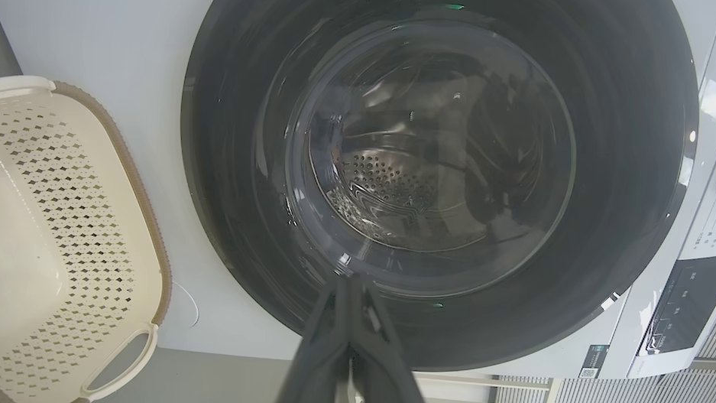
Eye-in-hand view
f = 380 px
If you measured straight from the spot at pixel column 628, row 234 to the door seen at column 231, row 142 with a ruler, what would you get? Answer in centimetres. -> around 36.6 centimetres
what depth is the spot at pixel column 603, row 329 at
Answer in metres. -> around 0.422 metres
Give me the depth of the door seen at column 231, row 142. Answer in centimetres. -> around 35.5 centimetres
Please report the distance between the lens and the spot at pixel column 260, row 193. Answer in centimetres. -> around 38.3 centimetres
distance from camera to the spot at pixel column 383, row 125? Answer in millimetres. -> around 384 millimetres
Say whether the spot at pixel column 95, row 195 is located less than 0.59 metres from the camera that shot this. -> yes
